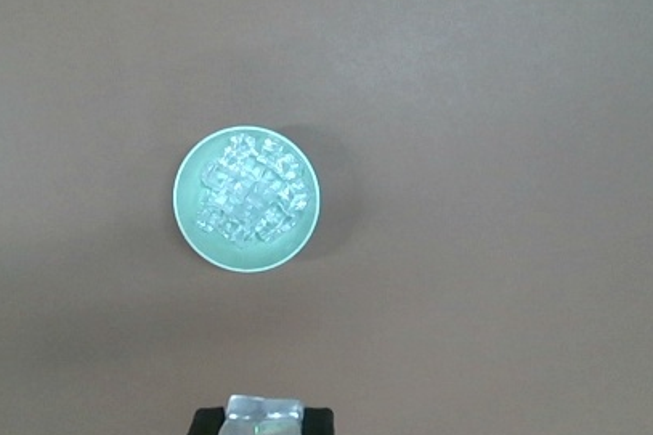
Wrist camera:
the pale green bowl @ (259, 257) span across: 0.134 meters
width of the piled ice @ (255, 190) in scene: 0.102 meters
